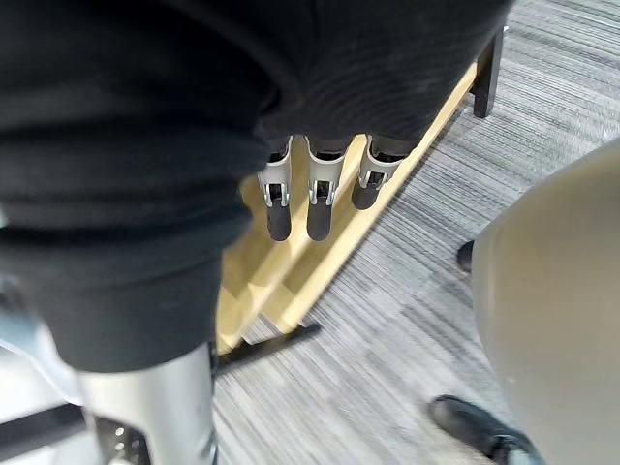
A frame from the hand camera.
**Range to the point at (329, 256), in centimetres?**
53.8cm

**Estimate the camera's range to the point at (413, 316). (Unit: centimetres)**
55.2cm

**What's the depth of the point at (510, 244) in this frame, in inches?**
6.7in

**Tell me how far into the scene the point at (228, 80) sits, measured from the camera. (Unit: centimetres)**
4.7cm

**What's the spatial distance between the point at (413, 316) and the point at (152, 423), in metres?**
0.561m

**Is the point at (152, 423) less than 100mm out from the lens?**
Yes

